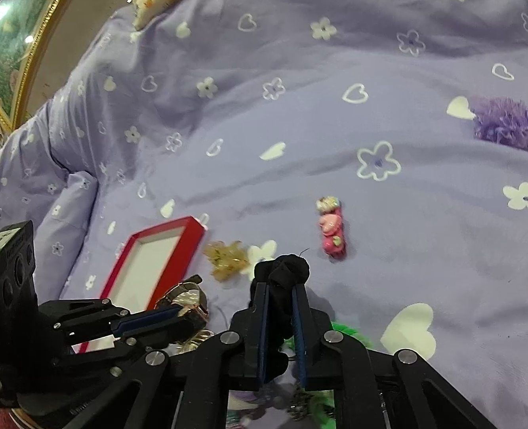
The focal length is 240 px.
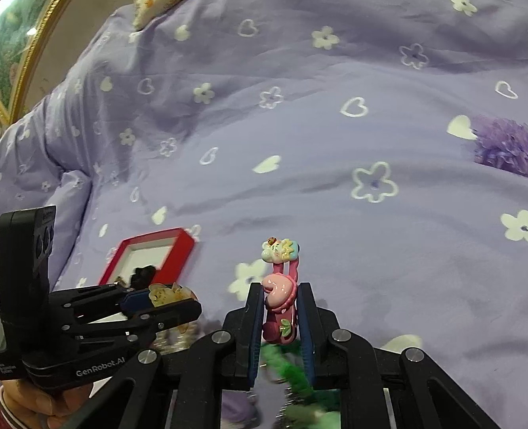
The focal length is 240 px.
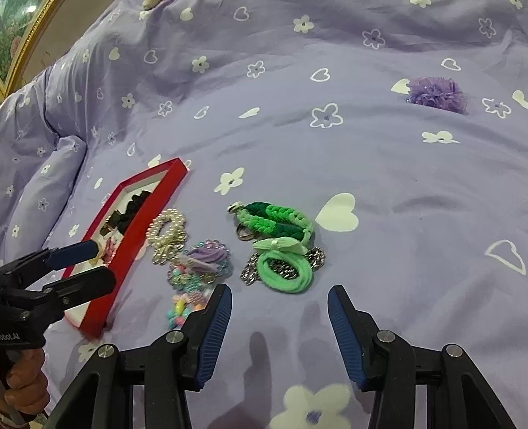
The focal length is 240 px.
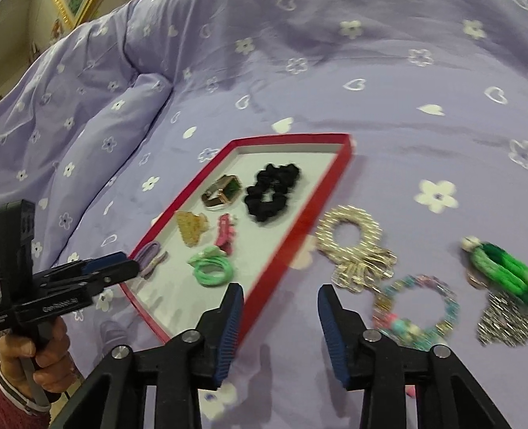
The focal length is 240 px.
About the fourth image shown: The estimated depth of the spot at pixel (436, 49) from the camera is twenty-seven centimetres.
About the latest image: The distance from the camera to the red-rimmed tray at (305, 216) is twenty-one centimetres.
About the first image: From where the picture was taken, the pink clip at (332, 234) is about eighteen centimetres away.
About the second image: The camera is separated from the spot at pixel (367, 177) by twenty-one centimetres.
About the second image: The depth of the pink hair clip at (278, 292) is eleven centimetres.
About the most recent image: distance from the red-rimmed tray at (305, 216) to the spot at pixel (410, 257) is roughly ten centimetres
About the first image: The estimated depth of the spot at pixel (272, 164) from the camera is twenty-nine centimetres.
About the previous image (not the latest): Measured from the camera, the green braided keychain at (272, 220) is nineteen centimetres away.
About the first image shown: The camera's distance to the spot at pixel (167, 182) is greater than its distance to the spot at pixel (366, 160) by twenty-five centimetres.
